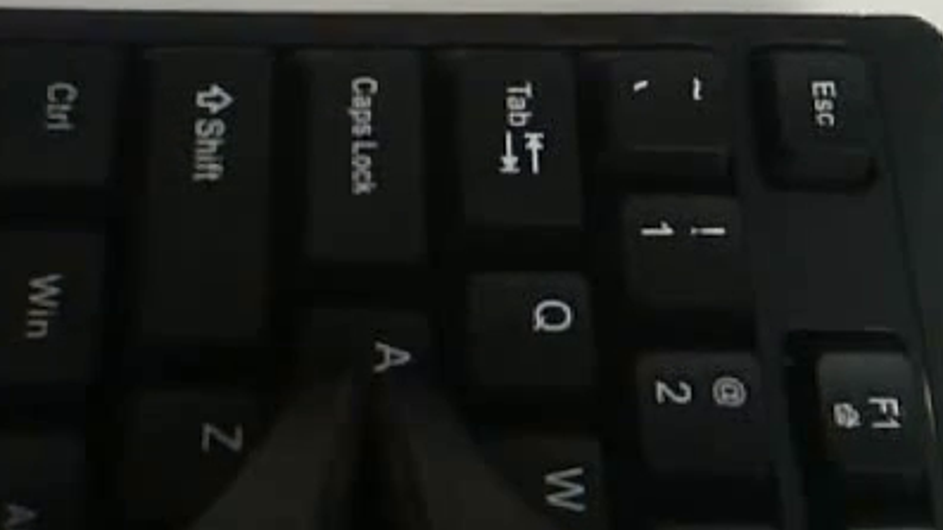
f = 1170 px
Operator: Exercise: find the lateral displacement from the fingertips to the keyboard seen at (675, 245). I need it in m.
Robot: 0.036 m to the right
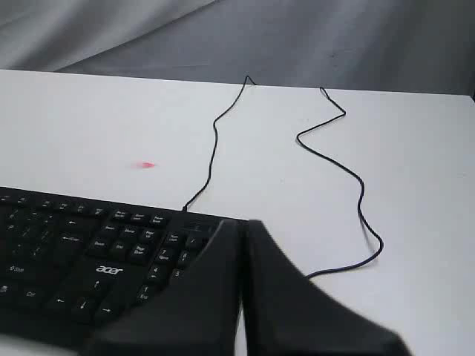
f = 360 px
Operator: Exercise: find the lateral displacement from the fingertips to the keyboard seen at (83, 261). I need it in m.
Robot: 0.125 m to the left
